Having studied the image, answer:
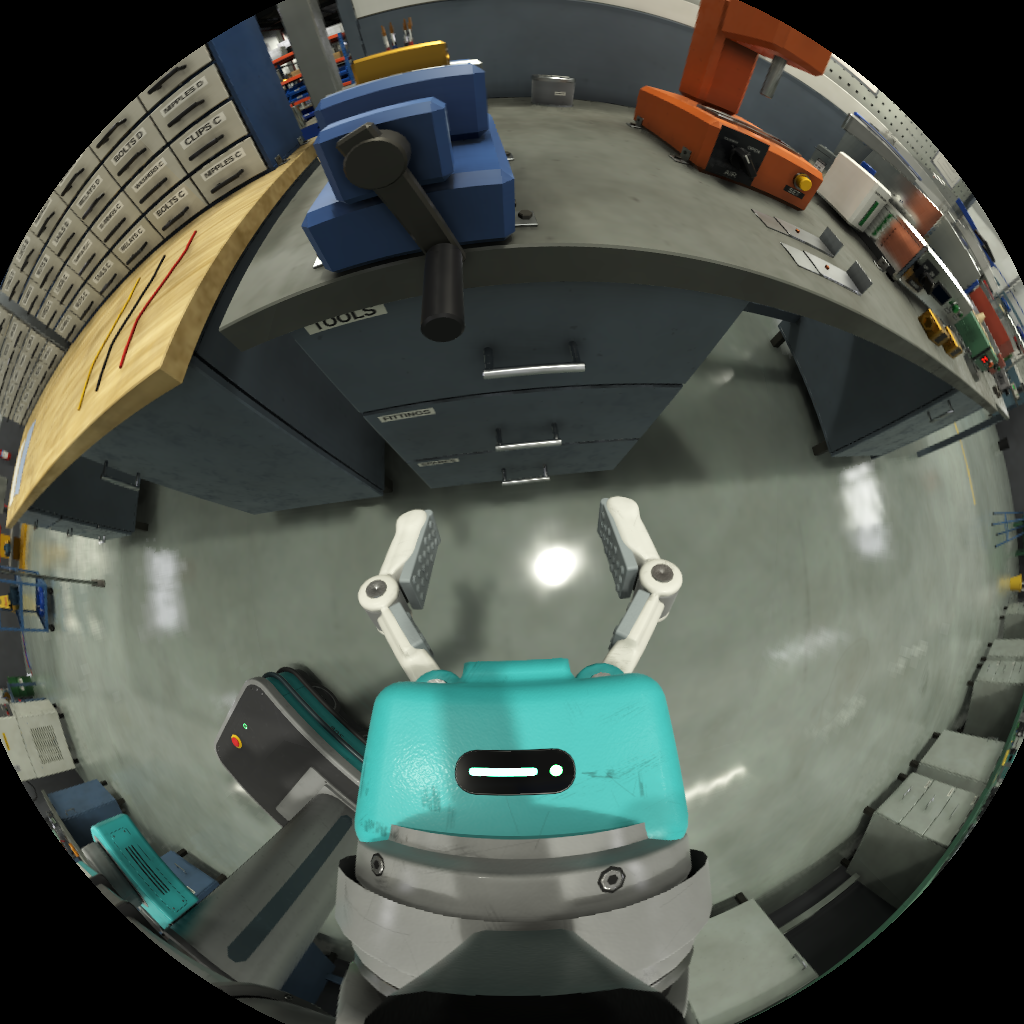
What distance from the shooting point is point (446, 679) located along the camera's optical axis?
2.70 inches

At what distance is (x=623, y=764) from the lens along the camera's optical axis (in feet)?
0.135

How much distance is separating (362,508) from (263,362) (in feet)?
2.232

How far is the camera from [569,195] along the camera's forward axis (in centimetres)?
19.9

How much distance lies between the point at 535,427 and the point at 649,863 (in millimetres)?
605

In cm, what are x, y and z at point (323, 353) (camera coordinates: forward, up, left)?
(31.1, 17.9, 21.3)

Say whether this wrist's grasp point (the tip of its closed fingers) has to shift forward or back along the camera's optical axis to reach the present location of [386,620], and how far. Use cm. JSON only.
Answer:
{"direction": "back", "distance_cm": 3.7}

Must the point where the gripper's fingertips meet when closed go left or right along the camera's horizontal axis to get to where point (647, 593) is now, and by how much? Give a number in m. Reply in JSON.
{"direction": "right", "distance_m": 0.034}

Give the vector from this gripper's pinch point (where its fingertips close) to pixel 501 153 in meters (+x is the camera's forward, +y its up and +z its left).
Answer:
(0.018, 0.253, 0.009)

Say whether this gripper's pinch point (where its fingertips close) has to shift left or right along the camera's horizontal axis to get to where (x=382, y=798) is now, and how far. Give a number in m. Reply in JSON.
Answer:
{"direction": "left", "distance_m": 0.023}

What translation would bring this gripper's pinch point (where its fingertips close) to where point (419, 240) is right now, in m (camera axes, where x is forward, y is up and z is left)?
(0.024, 0.160, 0.055)

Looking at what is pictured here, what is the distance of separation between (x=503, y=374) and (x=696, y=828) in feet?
5.371

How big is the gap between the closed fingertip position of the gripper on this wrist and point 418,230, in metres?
0.171

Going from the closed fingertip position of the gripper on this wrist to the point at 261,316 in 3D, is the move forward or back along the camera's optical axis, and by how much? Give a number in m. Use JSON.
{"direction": "forward", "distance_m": 0.070}

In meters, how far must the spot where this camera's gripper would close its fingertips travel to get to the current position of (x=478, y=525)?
0.894

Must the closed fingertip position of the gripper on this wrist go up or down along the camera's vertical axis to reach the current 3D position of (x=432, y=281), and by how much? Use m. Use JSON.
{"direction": "up", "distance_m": 0.123}

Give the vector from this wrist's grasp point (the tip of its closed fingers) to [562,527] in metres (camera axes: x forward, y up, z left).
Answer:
(0.882, -0.041, -0.149)

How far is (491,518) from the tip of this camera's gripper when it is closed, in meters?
0.893

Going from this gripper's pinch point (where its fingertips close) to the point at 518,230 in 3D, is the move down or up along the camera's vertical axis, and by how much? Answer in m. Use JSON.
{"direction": "up", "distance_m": 0.211}

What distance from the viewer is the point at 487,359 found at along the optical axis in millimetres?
353
